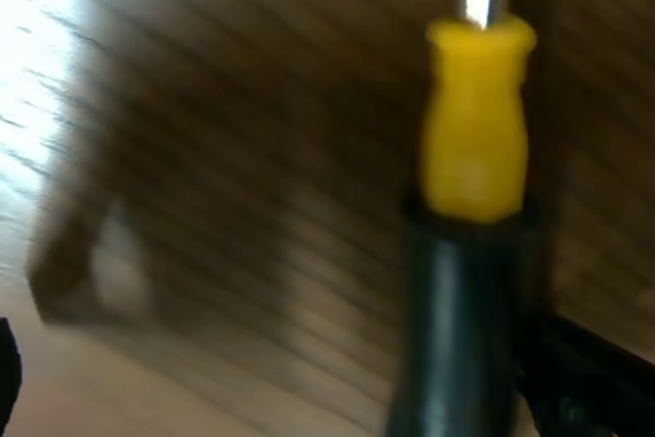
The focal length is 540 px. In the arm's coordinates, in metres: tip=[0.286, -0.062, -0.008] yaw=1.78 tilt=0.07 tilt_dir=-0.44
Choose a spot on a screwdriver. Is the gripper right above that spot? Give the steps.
Screwdriver: at (470, 214)
Going straight down, the gripper lands at: (261, 328)
Error right in the picture ≈ 0.028 m
Error up in the picture ≈ 0.036 m
Picture right, in the arm's axes = (cos(yaw), sin(yaw)) = (cos(1.78), sin(1.78)) = (-0.208, 0.978)
Picture up, in the arm's axes = (-sin(yaw), cos(yaw)) = (-0.978, -0.208)
Move = error right · picture right + error up · picture up = 0.028 · (-0.208, 0.978) + 0.036 · (-0.978, -0.208) = (-0.041, 0.020) m
Goal = tip + move = (0.286, -0.062) + (-0.041, 0.020) = (0.245, -0.042) m
Length of the move = √((-0.041)² + 0.020²) = 0.046 m
Lined up (within 0.02 m)? 0.046 ≥ 0.02, so no
